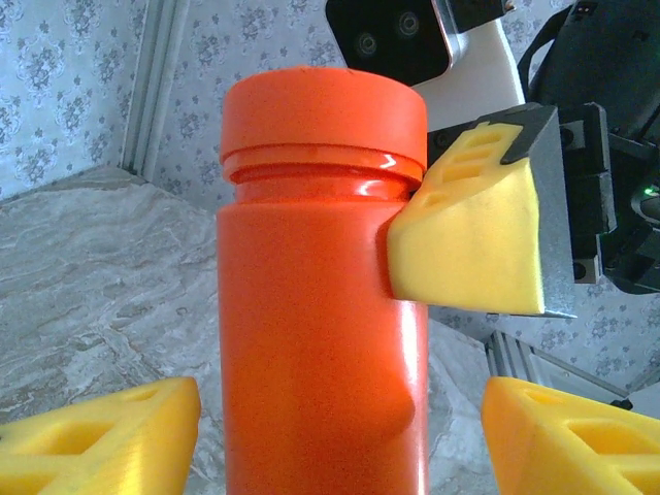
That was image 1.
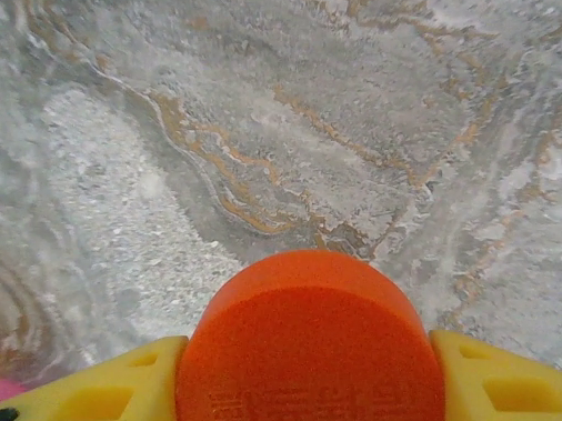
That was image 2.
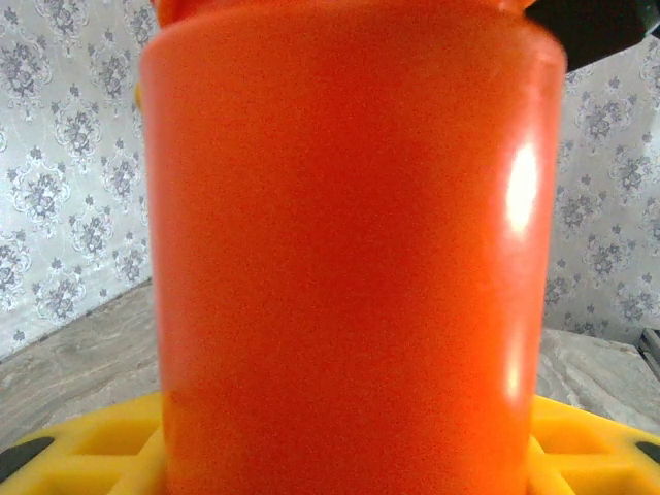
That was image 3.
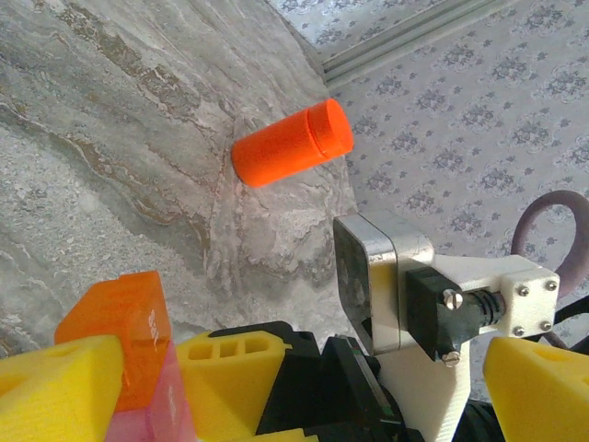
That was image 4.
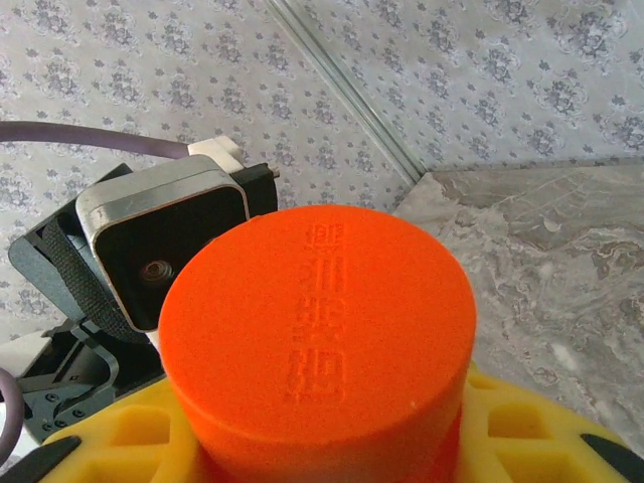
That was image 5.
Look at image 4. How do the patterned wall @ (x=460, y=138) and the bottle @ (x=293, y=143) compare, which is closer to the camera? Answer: the bottle
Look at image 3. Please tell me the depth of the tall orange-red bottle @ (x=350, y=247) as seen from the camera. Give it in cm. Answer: 4.2cm
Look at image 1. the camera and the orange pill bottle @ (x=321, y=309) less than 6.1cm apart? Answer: no
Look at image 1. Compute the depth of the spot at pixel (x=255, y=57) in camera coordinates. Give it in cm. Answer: 63.3cm
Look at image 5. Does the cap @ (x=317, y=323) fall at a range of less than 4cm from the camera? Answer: no
